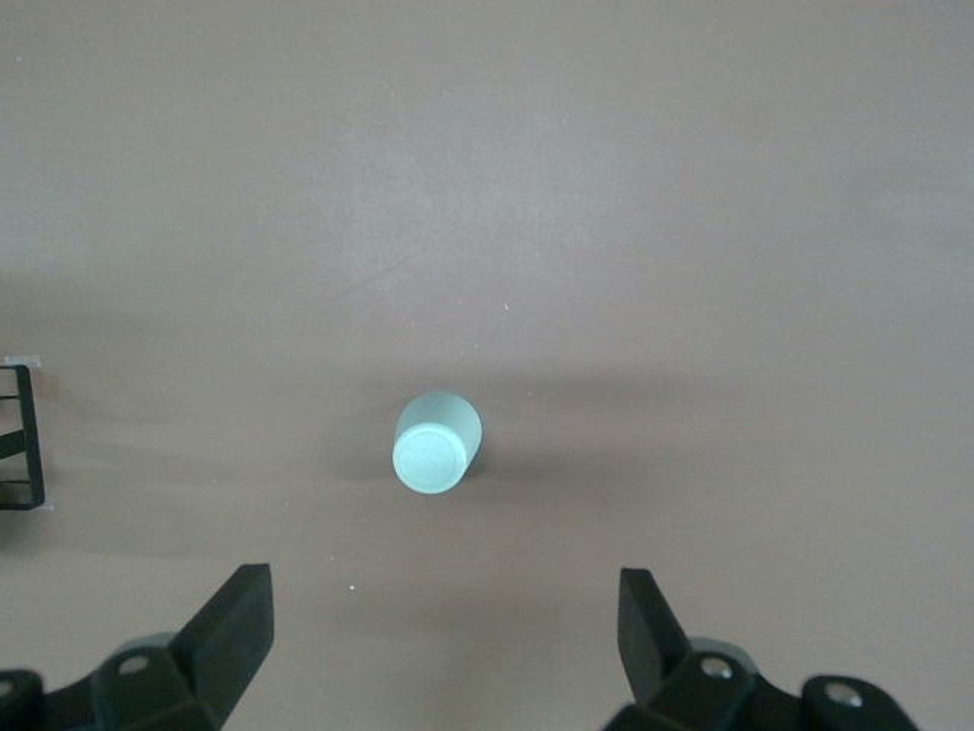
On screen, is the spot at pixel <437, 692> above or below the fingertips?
below
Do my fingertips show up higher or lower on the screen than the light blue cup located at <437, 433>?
lower
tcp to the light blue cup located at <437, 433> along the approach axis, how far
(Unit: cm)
27.4
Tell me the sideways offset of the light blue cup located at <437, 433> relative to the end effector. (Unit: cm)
2.6 to the left
